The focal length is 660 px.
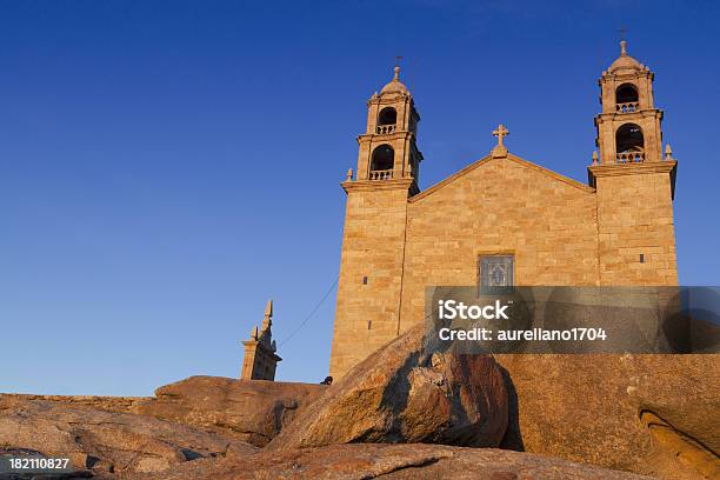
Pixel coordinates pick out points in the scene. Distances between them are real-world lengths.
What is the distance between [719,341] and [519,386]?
352 cm

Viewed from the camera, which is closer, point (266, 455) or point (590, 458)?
point (266, 455)

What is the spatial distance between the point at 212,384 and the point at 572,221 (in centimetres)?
1601

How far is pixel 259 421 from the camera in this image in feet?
39.7

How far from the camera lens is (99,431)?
9.96 meters

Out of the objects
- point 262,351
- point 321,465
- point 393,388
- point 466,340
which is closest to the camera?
point 321,465

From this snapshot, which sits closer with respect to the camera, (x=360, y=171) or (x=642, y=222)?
(x=642, y=222)

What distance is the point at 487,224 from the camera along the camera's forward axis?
82.8 feet

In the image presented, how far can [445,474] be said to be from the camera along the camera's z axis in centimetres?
646

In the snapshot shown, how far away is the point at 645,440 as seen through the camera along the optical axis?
850 cm

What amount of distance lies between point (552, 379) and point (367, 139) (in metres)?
20.3

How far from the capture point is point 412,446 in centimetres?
709

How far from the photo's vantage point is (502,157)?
26391 mm

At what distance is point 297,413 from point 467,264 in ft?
44.2

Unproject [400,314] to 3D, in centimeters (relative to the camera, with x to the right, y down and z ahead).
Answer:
(149, 275, 2444)

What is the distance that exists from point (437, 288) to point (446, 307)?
8176mm

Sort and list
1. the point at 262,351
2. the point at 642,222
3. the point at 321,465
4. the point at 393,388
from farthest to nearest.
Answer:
the point at 262,351, the point at 642,222, the point at 393,388, the point at 321,465

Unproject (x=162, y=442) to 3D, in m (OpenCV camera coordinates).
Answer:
(-2.92, 3.01, 9.84)

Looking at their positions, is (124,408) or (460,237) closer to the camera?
(124,408)

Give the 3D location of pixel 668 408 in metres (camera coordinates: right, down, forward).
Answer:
(3.95, 2.16, 8.51)

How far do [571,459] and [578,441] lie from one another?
0.83 feet

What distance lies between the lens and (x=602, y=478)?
6.51m

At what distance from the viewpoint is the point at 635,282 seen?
2242cm
